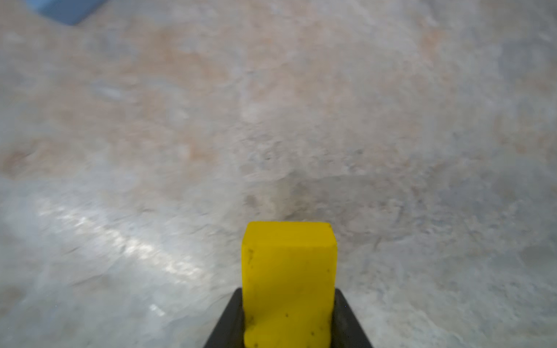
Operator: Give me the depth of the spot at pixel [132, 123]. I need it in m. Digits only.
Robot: 0.10
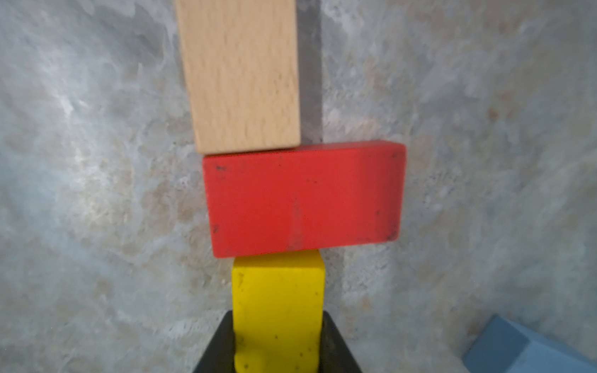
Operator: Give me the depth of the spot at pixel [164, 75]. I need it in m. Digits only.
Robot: 0.07
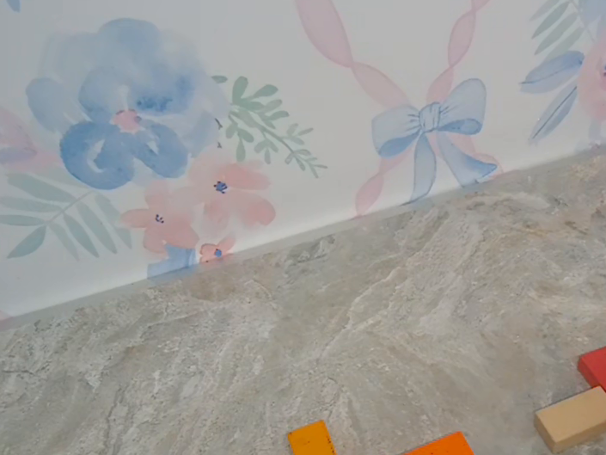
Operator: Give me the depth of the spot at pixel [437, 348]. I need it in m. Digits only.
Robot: 0.48
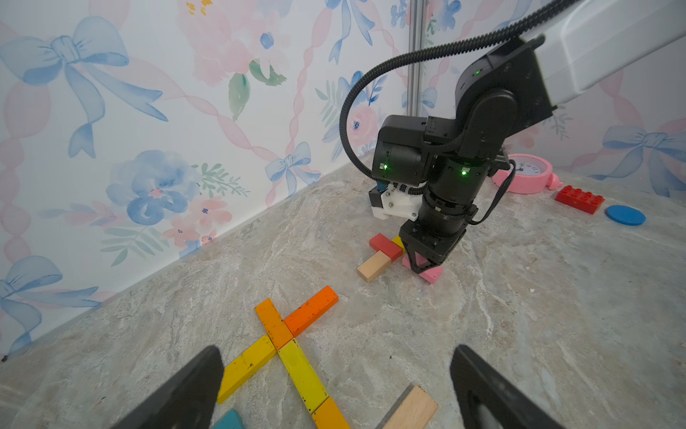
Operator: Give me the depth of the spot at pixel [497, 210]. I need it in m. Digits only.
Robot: 0.51
